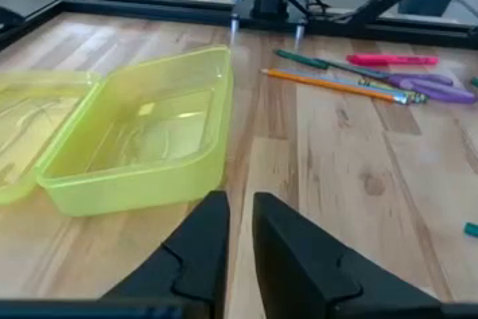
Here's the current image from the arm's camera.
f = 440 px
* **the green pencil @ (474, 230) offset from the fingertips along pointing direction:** 19 cm
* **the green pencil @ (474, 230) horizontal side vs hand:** right
